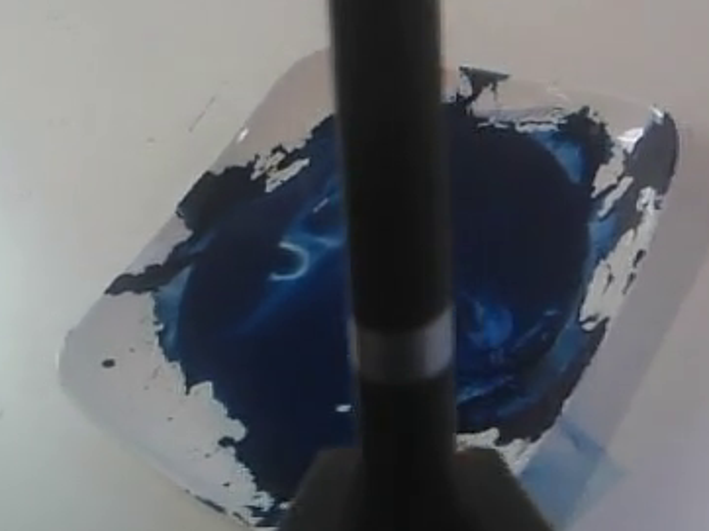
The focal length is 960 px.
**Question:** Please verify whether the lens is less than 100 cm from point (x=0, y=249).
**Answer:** yes

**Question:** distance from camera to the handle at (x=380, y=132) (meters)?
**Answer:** approximately 0.079 m

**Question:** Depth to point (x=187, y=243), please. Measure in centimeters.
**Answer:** approximately 51.4 cm

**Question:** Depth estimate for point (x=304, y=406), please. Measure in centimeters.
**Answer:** approximately 41.6 cm

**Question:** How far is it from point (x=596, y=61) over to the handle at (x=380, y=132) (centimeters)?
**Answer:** approximately 43.6 cm

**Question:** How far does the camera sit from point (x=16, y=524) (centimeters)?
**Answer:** approximately 44.3 cm

